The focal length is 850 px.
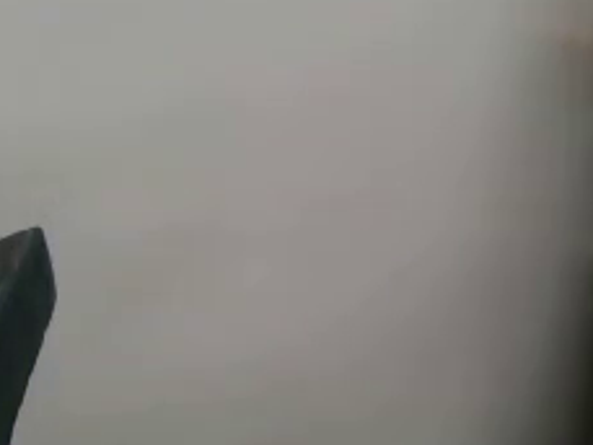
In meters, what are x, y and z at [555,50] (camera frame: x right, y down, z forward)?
(0.151, -0.100, 0.498)

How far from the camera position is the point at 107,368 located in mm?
567

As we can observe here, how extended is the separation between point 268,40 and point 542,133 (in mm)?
185

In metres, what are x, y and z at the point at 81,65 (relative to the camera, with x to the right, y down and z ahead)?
(-0.114, -0.082, 0.454)

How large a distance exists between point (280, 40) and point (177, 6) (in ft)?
0.19

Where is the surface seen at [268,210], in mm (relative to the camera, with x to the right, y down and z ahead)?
(-18, -6, 524)

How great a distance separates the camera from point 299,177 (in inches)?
20.30

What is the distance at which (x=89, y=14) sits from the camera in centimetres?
44.0

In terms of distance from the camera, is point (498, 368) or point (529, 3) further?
point (498, 368)

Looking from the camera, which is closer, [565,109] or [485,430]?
[565,109]

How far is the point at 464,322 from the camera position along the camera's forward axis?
60.4 cm

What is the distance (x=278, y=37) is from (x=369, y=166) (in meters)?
0.10

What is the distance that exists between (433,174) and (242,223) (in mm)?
124

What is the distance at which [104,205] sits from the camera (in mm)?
501

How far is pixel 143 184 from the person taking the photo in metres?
0.50

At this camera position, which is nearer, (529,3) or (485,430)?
(529,3)

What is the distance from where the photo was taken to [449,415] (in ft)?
2.16

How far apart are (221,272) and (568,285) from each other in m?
0.25

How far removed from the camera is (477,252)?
571 millimetres

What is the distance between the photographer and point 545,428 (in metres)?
0.69

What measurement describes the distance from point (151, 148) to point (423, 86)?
0.16m
